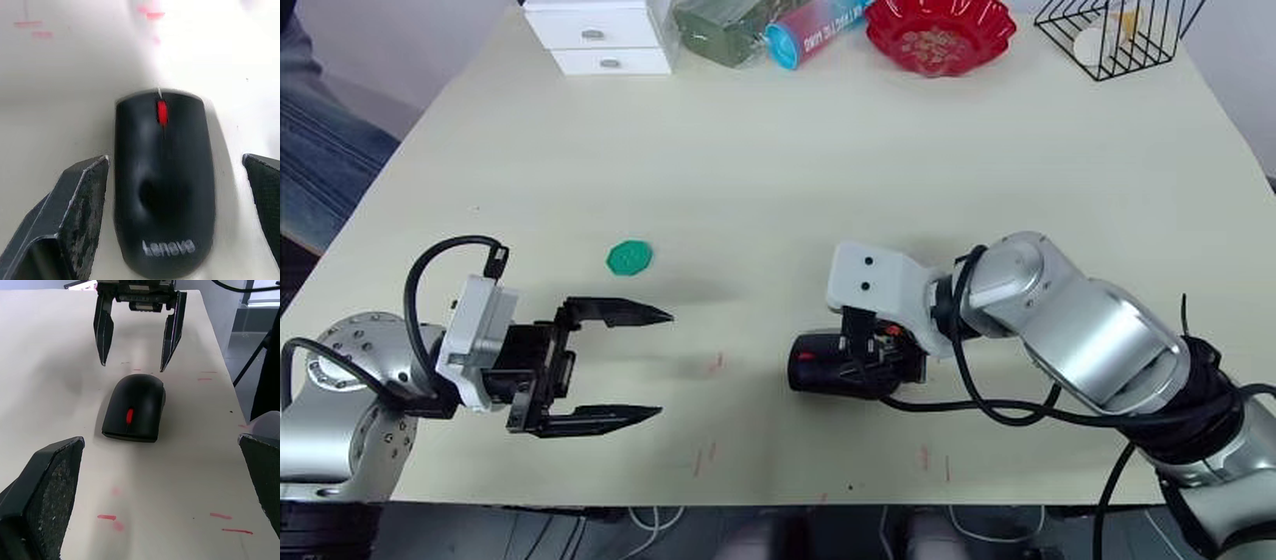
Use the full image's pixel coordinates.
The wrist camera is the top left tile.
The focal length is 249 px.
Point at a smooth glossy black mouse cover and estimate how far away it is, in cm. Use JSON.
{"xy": [162, 187], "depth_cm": 13.2}
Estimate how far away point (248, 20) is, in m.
0.199
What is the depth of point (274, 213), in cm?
7.9
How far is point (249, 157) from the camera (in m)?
0.097
